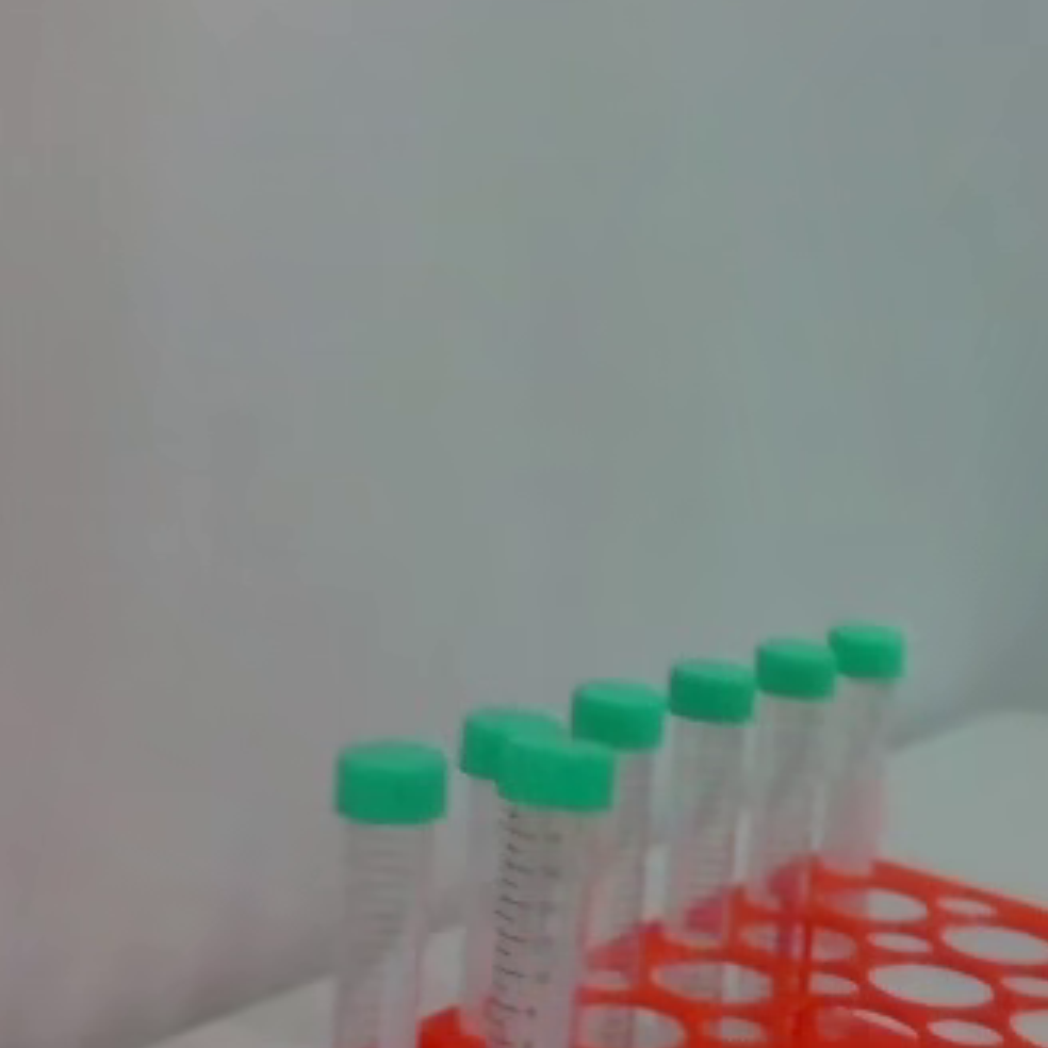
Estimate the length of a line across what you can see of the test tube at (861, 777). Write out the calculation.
Actual size ≈ 6.7 cm
Edges: (858, 880), (866, 625)
Apparent size = √((866 − 858)² + (880 − 625)²) = 255 px
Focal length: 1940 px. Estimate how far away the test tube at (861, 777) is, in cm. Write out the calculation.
Depth = focal length × actual size / apparent size = 1940 × 6.7 / 255 = 51.0 cm
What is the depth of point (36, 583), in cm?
45.4
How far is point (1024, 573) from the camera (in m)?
0.900
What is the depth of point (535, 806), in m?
0.350
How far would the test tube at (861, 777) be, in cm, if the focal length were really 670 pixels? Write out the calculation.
Depth = focal length × actual size / apparent size = 670 × 6.7 / 255 = 17.6 cm
